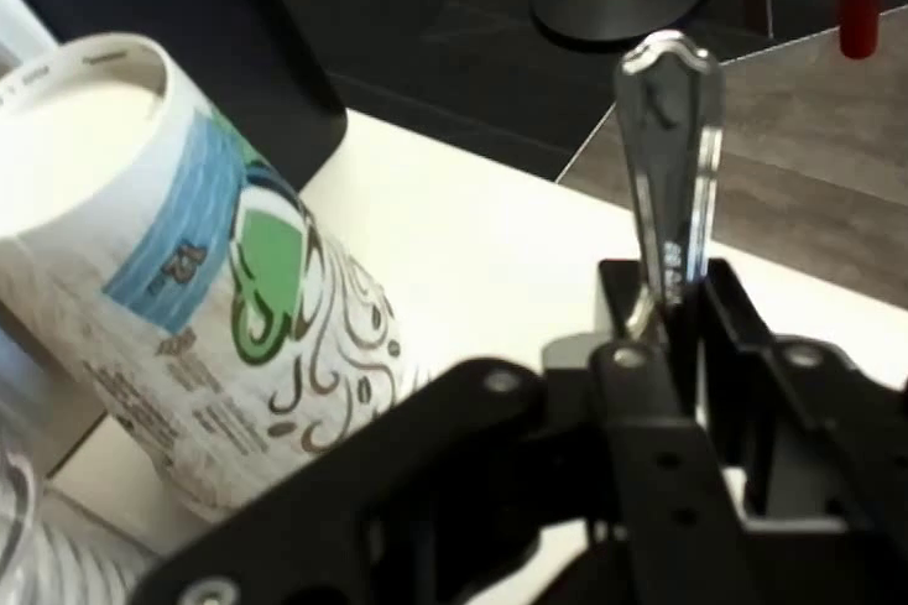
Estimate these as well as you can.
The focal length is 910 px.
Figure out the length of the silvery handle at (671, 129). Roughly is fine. 5 cm.
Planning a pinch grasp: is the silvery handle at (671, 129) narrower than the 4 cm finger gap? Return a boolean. True
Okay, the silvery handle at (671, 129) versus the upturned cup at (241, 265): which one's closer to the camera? The silvery handle.
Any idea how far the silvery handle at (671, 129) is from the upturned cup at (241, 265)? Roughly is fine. 10 cm.
